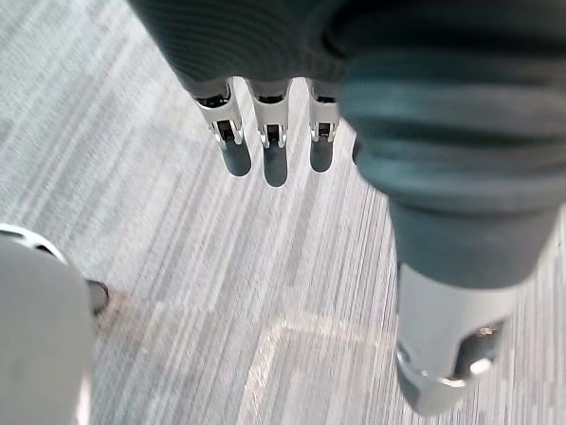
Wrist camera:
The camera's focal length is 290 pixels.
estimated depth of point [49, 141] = 47cm
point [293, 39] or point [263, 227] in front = Point [293, 39]
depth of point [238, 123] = 14cm
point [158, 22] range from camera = 7cm
